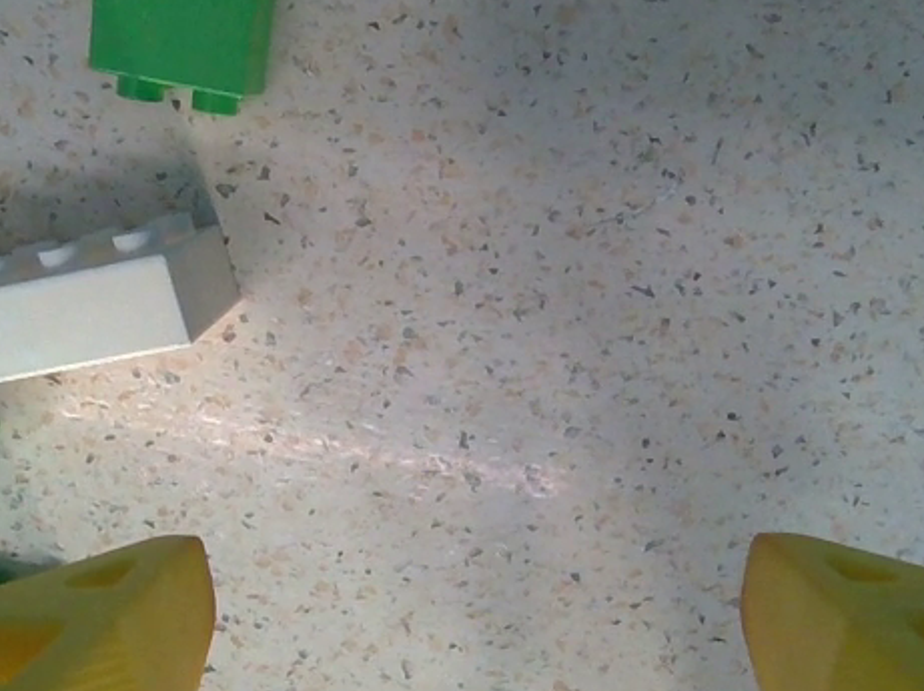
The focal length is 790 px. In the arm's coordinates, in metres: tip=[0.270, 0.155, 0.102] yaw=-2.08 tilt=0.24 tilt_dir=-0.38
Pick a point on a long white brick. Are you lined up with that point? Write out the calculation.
Long white brick: at (51, 323)
Where the gripper would land: (485, 346)
Offset right in the image ~ -0.084 m
Offset up in the image ~ 0.015 m
Image right, in the arm's axes = (cos(yaw), sin(yaw)) = (cos(-2.08), sin(-2.08)) = (-0.487, -0.873)
Image up, in the arm's axes = (-sin(yaw), cos(yaw)) = (0.873, -0.487)
Move = offset right * image right + offset up * image up = -0.084 * (-0.487, -0.873) + 0.015 * (0.873, -0.487) = (0.054, 0.066) m
Goal = tip + move = (0.270, 0.155) + (0.054, 0.066) = (0.324, 0.221) m
Distance to move = sqrt(0.054**2 + 0.066**2) = 0.085 m
Lined up (within 0.02 m)? 0.085 >= 0.02, so no
